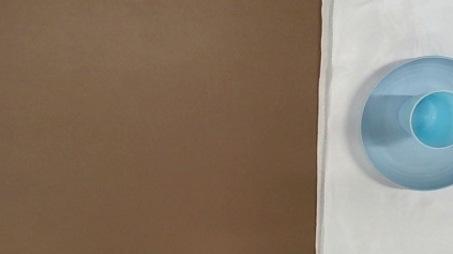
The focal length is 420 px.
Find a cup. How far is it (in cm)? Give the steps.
Position in the image: (435, 117)
Endpoints: (434, 91), (434, 148)
Span in the image = 148 - 91 = 57 px
True span: about 7.9 cm
Distance from the camera = focal length * true span / span in the image = 420 * 7.9 / 57 = 58.2 cm
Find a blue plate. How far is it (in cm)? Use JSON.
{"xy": [413, 165], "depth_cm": 62.6}
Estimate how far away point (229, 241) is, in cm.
67.9
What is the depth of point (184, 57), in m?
0.635
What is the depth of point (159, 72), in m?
0.642
